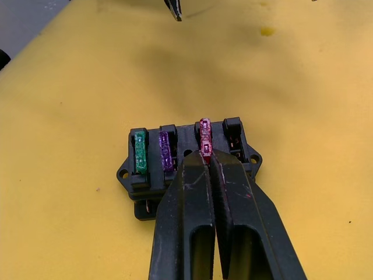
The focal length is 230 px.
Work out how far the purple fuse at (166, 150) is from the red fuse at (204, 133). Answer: about 2.4cm
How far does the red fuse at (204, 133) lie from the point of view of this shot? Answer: about 11.1cm
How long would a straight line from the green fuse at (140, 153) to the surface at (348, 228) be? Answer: about 12.1cm
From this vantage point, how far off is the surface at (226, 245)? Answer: about 6.3cm
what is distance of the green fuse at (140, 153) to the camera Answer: about 12.2cm
